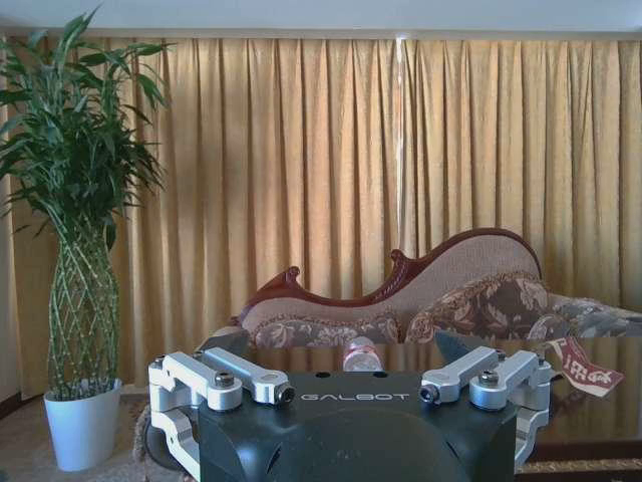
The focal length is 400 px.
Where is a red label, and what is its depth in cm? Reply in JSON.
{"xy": [592, 379], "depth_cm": 67.3}
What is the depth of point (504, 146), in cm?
273.8
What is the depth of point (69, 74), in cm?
185.7
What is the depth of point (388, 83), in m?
2.645
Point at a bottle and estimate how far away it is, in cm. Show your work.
Location: (359, 355)
Opposite edges: (344, 353), (376, 353)
Span in the image = 376 - 344 = 32 px
Actual span ≈ 6.0 cm
Depth = focal length × actual span / span in the image = 400 × 6.0 / 32 = 75.0 cm
